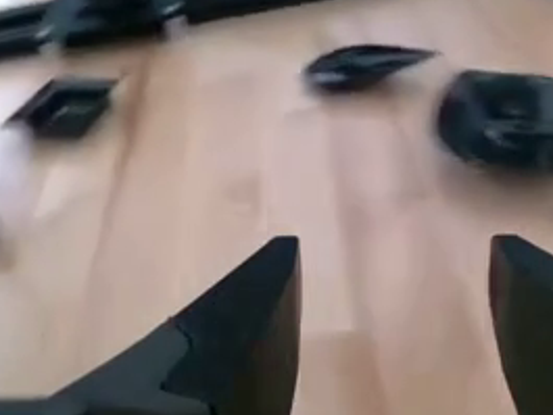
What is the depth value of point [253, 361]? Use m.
roughly 0.073 meters
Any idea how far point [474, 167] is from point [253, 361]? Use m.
roughly 0.323 meters
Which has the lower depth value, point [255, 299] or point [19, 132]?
point [255, 299]
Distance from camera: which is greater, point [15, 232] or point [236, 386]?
point [15, 232]
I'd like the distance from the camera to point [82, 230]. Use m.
roughly 0.402 meters
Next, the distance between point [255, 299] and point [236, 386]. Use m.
roughly 0.017 meters
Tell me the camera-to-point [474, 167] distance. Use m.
roughly 0.373 meters
